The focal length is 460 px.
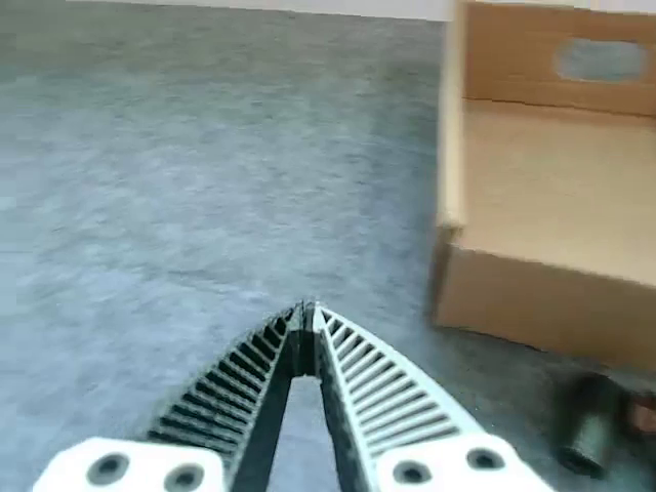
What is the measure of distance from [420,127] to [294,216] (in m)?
0.113

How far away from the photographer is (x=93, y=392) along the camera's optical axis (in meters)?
0.197

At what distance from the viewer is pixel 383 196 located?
0.876 feet

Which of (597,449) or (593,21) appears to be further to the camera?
(593,21)

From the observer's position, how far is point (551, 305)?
17.5 cm

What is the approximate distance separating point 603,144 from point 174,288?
268 millimetres

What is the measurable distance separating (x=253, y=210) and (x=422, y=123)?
132mm

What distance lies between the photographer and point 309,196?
0.266 metres

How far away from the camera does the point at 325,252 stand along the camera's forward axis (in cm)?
24.1

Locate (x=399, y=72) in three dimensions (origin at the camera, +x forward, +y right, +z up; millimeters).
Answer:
(347, 58, 125)

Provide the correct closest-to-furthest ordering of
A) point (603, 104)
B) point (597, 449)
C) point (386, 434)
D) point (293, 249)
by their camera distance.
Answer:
1. point (386, 434)
2. point (597, 449)
3. point (293, 249)
4. point (603, 104)

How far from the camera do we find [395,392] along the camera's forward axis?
0.093 m

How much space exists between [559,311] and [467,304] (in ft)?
0.108

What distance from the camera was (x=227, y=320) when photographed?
0.216 m

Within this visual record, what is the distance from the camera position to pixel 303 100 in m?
0.326

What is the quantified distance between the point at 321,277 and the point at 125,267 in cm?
9.9

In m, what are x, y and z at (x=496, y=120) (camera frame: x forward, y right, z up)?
(0.301, 0.113, 0.078)

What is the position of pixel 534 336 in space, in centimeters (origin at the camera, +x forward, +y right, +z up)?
(19.7, 9.0, -4.0)

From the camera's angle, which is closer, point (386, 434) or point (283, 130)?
point (386, 434)

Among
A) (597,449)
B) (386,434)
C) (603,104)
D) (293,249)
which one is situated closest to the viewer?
(386,434)

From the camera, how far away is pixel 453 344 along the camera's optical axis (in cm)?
21.2

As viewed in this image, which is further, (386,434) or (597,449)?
(597,449)
